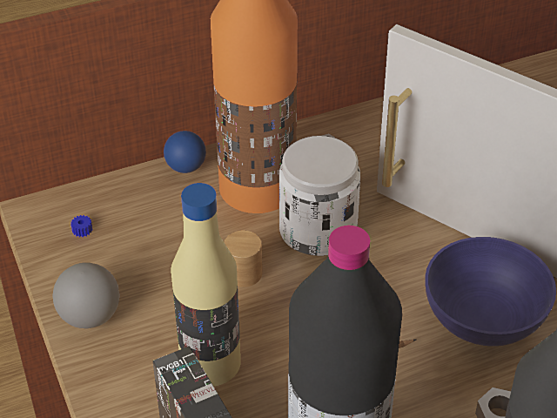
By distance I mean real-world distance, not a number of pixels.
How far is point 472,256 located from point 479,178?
0.082 meters

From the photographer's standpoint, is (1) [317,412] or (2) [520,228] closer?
(1) [317,412]

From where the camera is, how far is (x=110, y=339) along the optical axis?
1.186m

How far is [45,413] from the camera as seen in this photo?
5.900ft

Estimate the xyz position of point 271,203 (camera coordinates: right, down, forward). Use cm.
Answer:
(-0.8, -0.6, 130.7)

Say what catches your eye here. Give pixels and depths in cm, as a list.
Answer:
- bottle [206,288]: 104.5 cm
- cylinder [246,256]: 120.4 cm

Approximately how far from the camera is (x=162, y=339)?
3.891ft

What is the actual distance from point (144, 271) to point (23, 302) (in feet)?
1.404

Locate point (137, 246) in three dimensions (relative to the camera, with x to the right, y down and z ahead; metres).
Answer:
(-0.153, 0.040, 1.279)

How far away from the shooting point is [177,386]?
1.032 metres

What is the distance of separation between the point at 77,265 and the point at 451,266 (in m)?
0.384

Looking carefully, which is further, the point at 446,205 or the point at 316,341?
the point at 446,205

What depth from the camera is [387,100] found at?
123.6 centimetres

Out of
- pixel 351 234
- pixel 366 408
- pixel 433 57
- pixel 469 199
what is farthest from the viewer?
pixel 469 199

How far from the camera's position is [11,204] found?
1.326 meters

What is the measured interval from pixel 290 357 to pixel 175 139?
46.2 centimetres

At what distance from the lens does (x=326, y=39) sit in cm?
152.0

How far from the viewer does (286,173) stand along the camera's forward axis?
1209mm
